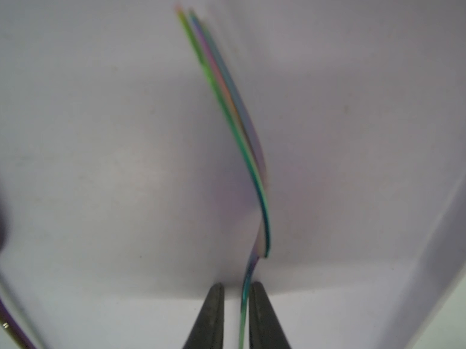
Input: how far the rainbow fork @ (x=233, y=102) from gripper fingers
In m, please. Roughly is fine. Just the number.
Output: 0.08
